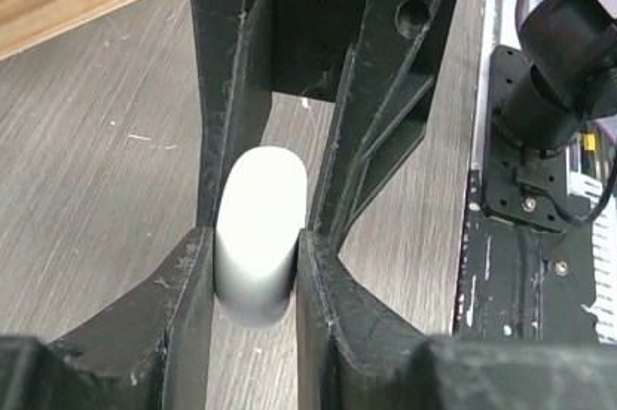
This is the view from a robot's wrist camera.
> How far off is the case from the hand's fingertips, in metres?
0.016 meters
